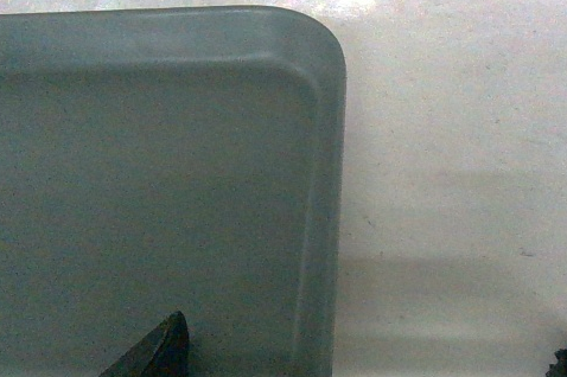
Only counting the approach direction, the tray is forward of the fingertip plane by 2 in.
